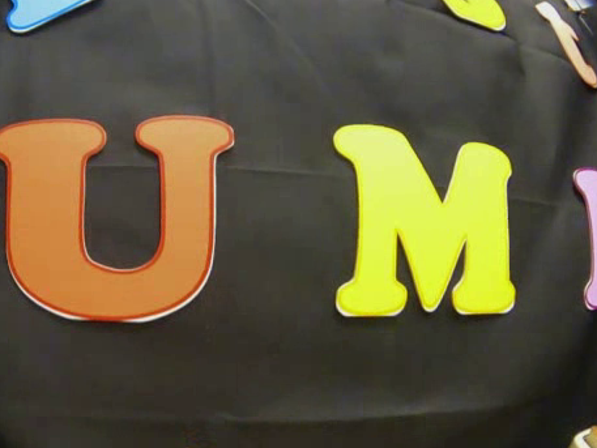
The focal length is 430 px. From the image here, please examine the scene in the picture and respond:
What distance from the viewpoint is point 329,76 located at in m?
0.566

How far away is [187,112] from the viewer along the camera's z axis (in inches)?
19.77

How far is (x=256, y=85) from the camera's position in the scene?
1.748ft

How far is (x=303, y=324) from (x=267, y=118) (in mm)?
297

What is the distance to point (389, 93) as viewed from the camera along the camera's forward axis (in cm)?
59.4

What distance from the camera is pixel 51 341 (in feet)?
1.377

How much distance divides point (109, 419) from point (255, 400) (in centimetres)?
19.6

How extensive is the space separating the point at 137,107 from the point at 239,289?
0.938 feet

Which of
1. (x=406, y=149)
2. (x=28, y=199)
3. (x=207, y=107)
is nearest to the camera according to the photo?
(x=28, y=199)

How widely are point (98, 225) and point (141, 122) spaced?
0.159m

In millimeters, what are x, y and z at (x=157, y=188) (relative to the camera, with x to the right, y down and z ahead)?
(-167, -50, 484)

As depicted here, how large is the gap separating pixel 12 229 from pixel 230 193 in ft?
0.906

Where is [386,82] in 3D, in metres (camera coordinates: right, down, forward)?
(0.154, -0.232, 0.594)

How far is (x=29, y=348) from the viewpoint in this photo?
0.408 metres

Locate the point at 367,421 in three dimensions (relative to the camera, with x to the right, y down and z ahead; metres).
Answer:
(0.130, 0.304, 0.554)

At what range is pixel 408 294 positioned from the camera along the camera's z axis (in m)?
0.580

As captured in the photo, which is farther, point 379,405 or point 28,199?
point 379,405

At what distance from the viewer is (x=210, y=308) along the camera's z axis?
0.490m

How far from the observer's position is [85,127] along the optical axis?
18.11 inches

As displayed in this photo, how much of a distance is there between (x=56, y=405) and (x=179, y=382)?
0.167 m

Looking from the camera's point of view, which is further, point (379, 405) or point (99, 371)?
point (379, 405)

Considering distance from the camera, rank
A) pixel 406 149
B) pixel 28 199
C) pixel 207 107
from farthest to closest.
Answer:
pixel 406 149 > pixel 207 107 > pixel 28 199
